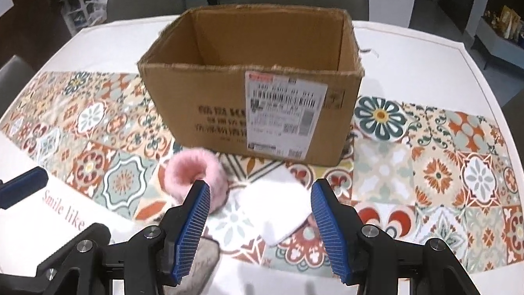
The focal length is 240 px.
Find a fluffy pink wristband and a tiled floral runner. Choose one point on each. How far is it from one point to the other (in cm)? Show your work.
Fluffy pink wristband: at (192, 165), depth ≈ 27.8 cm
Tiled floral runner: at (420, 172), depth ≈ 27.7 cm
Gap across the image ≈ 30.5 cm
Depth gap = 27.8 - 27.7 = 0.1 cm
Distance = √(gap across the image² + depth gap²) = √(30.5² + 0.1²) = 30.5 cm
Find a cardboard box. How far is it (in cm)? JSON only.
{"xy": [246, 80], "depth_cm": 21.4}
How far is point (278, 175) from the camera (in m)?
0.30
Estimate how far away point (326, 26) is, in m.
0.30
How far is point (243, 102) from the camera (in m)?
0.24
